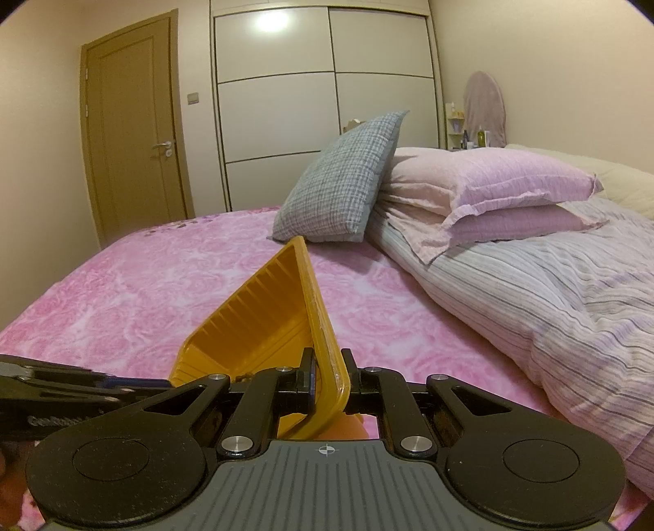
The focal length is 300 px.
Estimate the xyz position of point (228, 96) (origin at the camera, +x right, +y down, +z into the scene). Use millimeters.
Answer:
(-704, -1344, 1834)

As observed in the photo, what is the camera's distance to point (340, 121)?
2.053 meters

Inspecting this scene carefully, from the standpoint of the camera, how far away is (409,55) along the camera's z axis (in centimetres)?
191.4

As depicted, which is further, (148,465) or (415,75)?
(415,75)

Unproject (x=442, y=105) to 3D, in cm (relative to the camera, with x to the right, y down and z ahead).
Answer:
(96.7, -146.2, 208.6)

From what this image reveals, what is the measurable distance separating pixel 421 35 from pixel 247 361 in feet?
9.095

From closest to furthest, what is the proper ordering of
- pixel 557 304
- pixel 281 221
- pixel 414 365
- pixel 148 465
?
pixel 148 465 → pixel 557 304 → pixel 414 365 → pixel 281 221

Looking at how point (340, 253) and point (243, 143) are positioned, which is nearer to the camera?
point (340, 253)

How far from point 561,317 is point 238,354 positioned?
0.360 metres

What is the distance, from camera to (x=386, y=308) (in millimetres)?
483

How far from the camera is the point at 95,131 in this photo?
1.661 metres

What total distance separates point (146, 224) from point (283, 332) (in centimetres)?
222.7

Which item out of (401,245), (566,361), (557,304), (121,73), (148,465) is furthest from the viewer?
(121,73)

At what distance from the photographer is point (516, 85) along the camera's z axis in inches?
50.09

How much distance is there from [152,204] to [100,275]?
153.2cm

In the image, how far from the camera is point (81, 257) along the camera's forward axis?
69.75 inches

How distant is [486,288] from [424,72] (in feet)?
8.152

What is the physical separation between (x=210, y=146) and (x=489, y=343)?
218.8 cm

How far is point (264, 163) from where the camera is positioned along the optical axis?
2.081 meters

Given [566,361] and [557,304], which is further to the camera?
[557,304]

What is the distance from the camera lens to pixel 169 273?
0.722 meters

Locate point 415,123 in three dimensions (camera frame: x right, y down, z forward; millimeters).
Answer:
(725, -1273, 2152)

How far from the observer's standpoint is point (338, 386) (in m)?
0.093
